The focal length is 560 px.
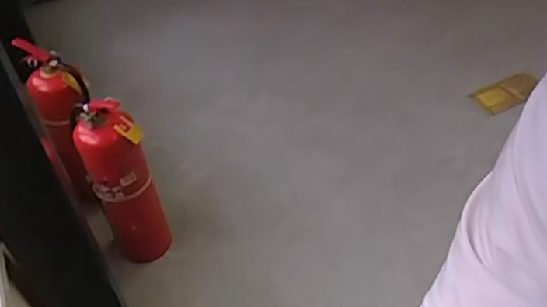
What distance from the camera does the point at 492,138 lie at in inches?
62.64

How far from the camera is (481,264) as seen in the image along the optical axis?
0.34 metres

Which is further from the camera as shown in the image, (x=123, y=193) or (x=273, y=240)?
(x=273, y=240)

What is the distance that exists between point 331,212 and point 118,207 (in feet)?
1.85

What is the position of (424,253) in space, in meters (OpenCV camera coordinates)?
(0.367, 0.242, 1.365)

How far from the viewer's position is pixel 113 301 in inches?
45.64

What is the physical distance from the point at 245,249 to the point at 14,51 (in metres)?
0.81

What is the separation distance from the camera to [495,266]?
1.085ft

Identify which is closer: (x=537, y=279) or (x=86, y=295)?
(x=537, y=279)

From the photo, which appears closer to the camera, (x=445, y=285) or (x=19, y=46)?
(x=445, y=285)

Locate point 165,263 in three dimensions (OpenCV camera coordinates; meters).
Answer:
(-0.292, 0.296, 1.517)

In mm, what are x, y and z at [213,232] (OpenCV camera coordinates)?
(-168, 223, 1574)

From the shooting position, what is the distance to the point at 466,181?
1.50 meters

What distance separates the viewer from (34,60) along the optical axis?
1487 mm

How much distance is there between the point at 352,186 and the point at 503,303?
1.39 m

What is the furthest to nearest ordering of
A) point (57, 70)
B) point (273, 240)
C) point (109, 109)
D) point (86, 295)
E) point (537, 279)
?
point (273, 240)
point (57, 70)
point (109, 109)
point (86, 295)
point (537, 279)

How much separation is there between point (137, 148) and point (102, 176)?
0.10 meters

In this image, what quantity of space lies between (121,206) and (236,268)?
0.42 m

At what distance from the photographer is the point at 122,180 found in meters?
1.31

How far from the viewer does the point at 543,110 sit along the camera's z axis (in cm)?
31.2

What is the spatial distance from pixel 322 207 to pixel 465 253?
1.26 meters

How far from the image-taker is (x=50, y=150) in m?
1.43

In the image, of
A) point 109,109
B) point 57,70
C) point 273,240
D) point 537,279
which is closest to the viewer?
point 537,279
